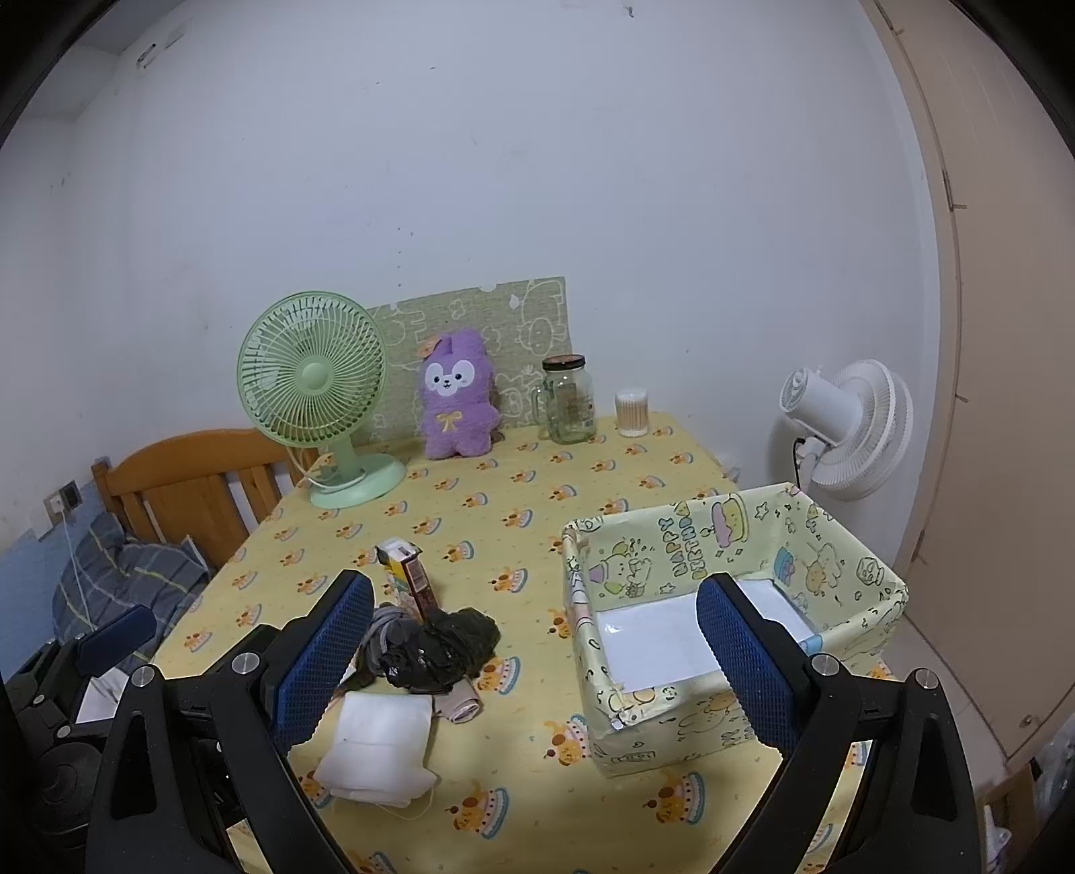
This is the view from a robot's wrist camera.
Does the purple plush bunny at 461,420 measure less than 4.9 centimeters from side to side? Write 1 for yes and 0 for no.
0
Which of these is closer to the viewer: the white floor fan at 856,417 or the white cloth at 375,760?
white cloth
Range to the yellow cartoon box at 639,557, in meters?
0.297
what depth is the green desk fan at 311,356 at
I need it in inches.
18.4
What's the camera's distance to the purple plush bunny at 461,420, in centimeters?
67.7
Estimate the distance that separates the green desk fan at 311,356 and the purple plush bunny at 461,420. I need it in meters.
0.276
